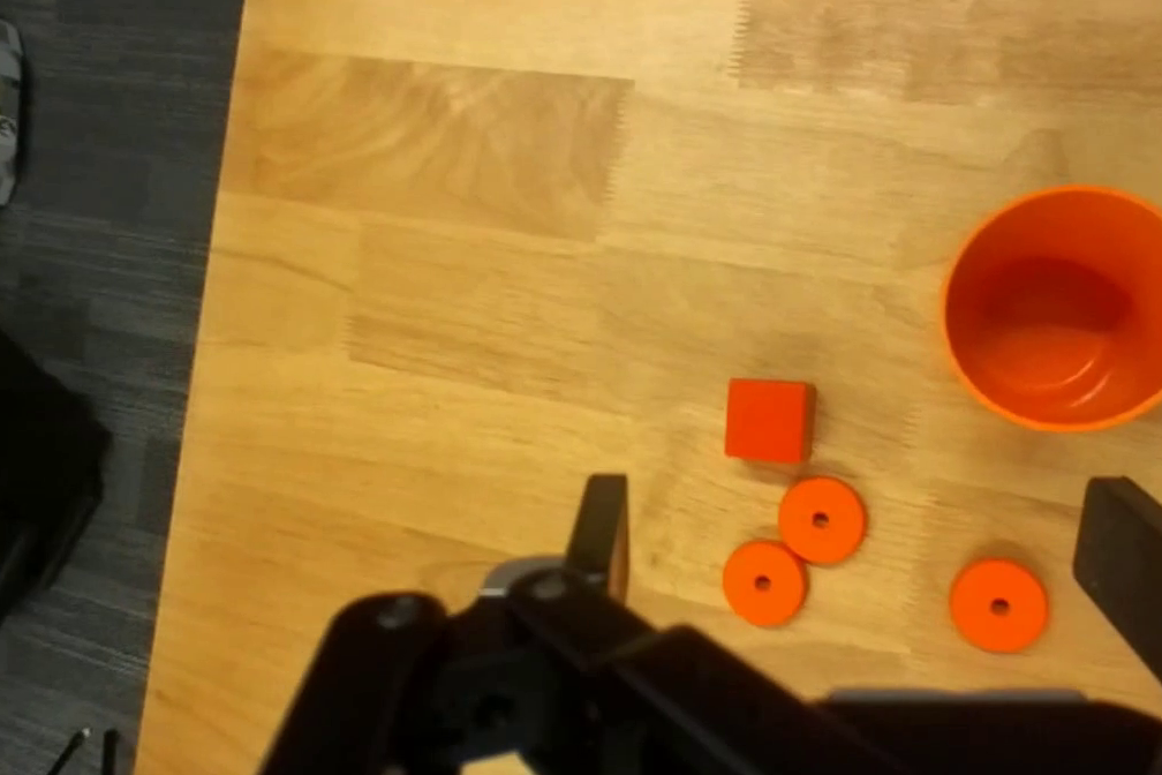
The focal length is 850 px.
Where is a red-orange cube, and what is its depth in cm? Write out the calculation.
Pixel: (769, 405)
Opposite edges: (727, 417), (812, 424)
Apparent size = √((812 - 727)² + (424 - 417)²) = 85 px
Physical size ≈ 3.5 cm
Depth = focal length × physical size / apparent size = 850 × 3.5 / 85 = 35.0 cm
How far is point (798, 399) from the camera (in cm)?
34.0
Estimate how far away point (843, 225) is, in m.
0.363
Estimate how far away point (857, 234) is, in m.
0.361
